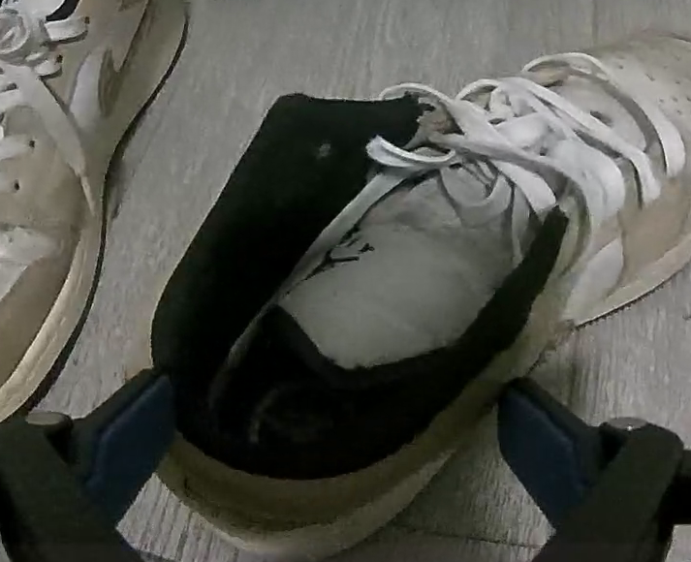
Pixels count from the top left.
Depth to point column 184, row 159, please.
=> 31.6 cm
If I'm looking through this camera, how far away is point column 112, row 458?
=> 10.6 cm
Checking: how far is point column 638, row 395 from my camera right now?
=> 23.2 cm
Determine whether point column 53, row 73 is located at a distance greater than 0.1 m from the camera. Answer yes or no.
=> Yes
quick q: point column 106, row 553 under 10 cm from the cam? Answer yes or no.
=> Yes
